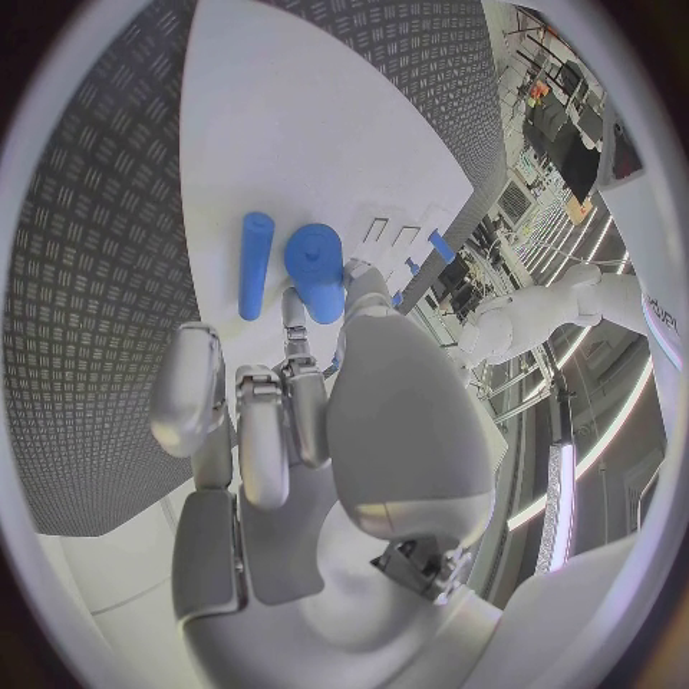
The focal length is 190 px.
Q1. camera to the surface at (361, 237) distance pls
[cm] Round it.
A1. About 14 cm.

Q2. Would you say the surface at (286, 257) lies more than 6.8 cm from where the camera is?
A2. yes

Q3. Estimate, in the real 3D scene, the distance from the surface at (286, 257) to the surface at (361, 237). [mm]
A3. Approximately 66 mm.

